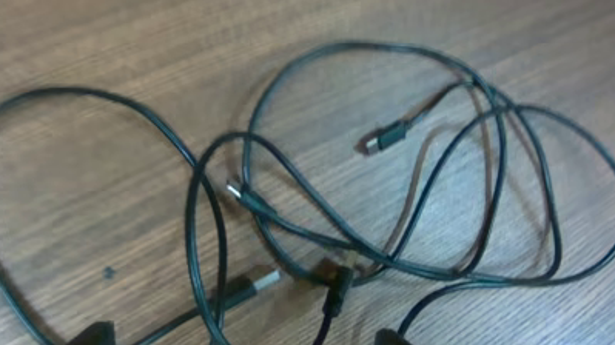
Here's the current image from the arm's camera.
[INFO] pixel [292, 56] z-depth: 25.7 centimetres
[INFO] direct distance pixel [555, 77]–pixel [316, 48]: 16.1 centimetres
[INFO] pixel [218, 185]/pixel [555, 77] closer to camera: pixel [218, 185]
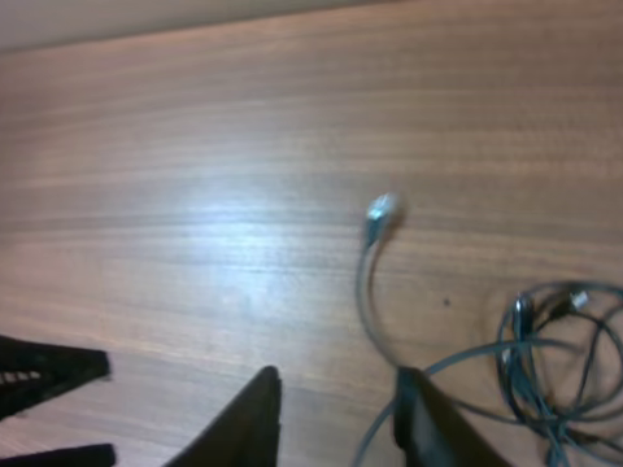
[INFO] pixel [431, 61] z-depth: 38.9 centimetres
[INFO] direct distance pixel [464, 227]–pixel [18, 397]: 31.6 centimetres
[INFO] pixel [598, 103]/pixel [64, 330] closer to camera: pixel [598, 103]
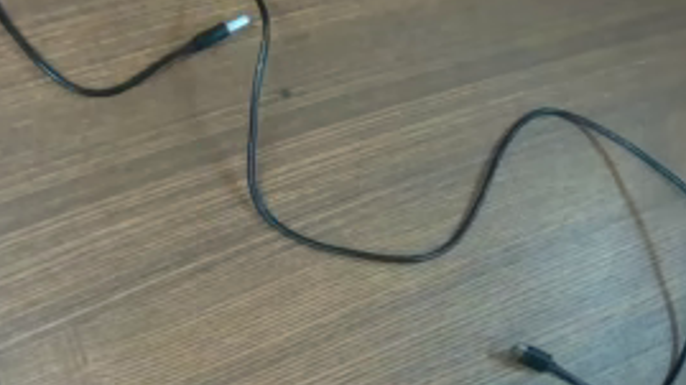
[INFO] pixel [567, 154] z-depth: 46.4 centimetres
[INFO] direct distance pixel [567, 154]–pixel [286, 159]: 16.2 centimetres
